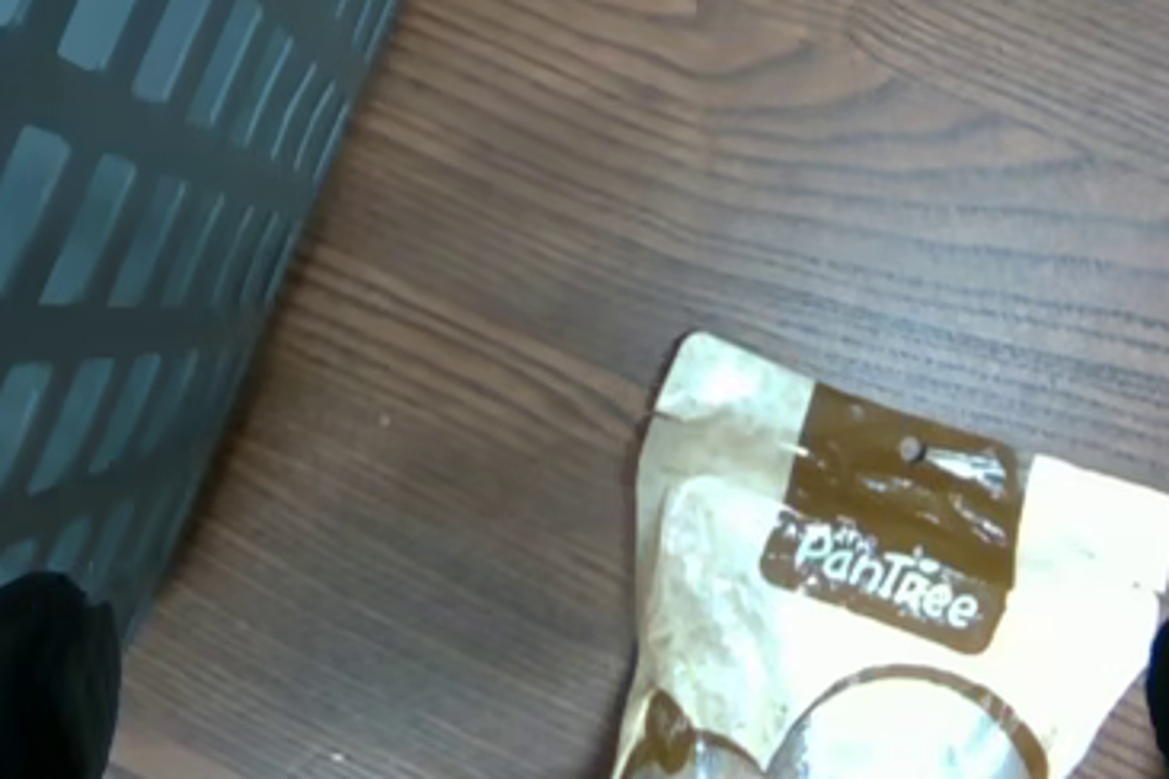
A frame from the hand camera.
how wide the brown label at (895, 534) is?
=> 6.8 centimetres
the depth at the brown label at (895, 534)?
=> 30.2 centimetres
